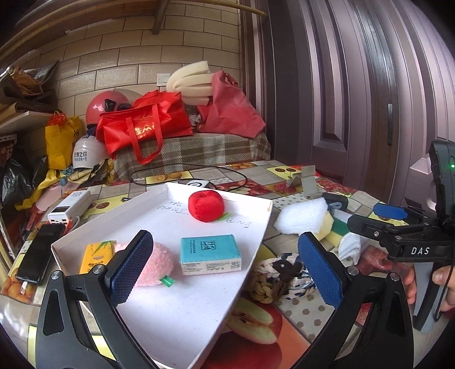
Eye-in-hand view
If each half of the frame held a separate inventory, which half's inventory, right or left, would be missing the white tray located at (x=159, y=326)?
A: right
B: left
A
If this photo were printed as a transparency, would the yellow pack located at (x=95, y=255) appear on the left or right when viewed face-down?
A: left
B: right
B
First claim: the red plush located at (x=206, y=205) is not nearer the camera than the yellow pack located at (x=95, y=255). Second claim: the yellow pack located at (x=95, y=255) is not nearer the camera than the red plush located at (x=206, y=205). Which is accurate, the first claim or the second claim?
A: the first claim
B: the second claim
A
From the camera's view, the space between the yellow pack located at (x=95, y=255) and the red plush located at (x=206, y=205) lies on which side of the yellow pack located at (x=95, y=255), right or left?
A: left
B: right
B
